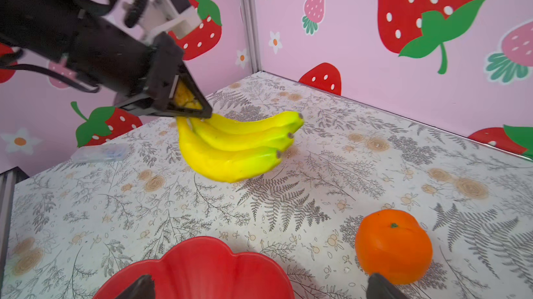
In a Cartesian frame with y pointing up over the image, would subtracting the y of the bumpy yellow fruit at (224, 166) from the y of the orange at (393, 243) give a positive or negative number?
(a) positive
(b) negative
b
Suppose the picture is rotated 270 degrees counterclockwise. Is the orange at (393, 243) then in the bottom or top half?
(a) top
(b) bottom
b
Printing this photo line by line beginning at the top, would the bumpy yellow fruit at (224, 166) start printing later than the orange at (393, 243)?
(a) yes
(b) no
b
